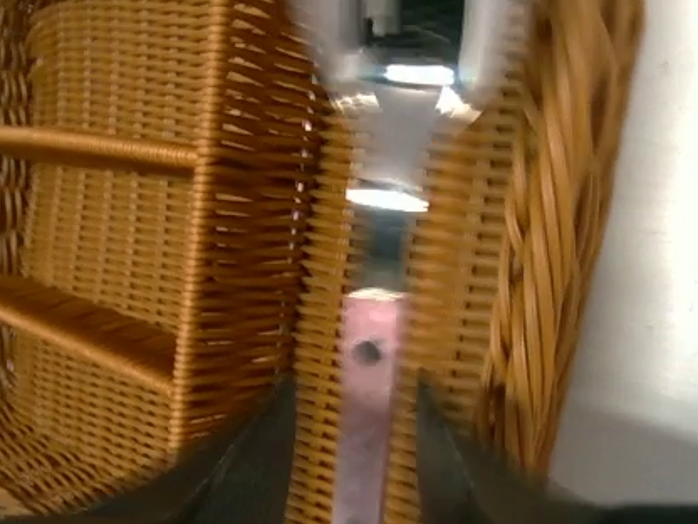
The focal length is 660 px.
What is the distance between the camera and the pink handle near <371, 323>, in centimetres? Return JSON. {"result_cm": 13.2}
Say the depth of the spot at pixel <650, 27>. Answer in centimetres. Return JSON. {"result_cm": 19.1}
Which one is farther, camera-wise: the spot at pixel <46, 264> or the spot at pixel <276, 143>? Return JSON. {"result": "spot at pixel <46, 264>"}
